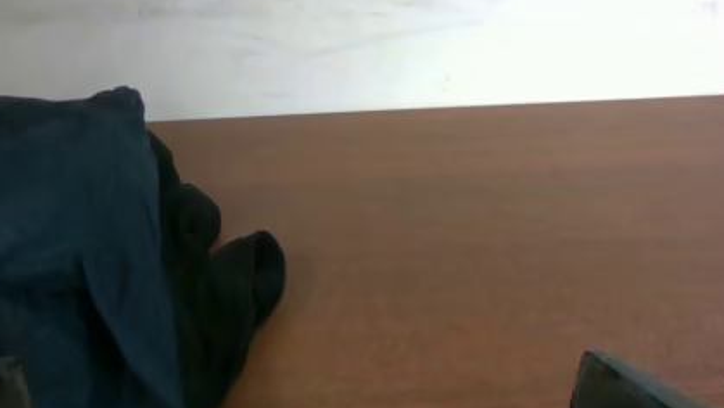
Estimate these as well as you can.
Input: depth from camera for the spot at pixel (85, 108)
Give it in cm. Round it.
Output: Roughly 47 cm
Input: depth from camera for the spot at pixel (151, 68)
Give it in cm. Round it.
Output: Roughly 58 cm
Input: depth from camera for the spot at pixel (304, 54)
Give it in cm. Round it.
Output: Roughly 58 cm
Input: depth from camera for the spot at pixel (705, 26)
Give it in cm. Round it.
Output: Roughly 60 cm
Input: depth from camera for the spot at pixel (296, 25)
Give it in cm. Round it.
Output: Roughly 57 cm
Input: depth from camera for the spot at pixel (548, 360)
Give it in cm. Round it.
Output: Roughly 32 cm
